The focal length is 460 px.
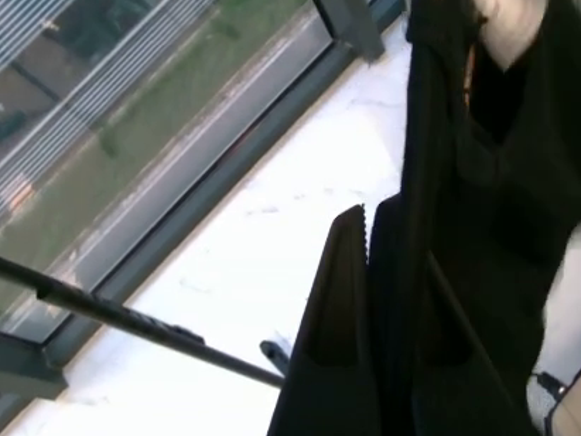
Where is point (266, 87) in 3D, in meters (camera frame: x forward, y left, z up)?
(1.549, 0.076, 0.429)

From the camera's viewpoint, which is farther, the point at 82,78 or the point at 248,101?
the point at 248,101

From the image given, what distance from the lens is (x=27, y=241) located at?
1340mm

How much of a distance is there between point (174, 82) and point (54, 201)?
18.50 inches

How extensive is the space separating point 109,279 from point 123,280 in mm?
58

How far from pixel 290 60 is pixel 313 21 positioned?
0.470ft

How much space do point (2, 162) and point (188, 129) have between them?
494 millimetres

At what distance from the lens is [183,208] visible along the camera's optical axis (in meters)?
1.543

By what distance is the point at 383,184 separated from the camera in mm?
1306

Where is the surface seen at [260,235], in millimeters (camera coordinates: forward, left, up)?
(1415, 88, -56)

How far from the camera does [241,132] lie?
1.577 metres

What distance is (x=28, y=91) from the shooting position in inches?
45.98

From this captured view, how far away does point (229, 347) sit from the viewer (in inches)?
50.13

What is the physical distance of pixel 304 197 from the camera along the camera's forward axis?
1.410 meters

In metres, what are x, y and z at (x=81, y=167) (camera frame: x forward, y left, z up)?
(1.328, 0.575, 0.137)

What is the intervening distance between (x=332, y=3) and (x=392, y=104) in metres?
0.361

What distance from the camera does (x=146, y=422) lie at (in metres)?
1.271

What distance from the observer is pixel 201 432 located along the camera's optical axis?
1.183 m

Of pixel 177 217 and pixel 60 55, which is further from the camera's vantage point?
pixel 177 217

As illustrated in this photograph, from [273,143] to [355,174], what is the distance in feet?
1.116
